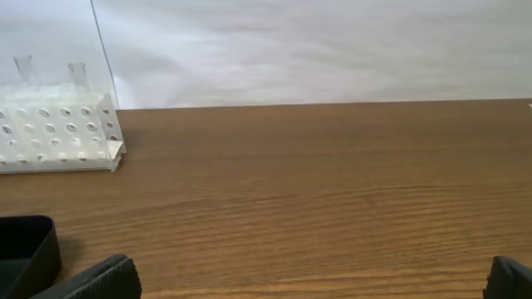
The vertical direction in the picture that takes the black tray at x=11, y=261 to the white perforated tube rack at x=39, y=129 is up.
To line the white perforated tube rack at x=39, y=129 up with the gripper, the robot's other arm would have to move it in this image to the right.
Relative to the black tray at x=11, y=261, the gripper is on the right.
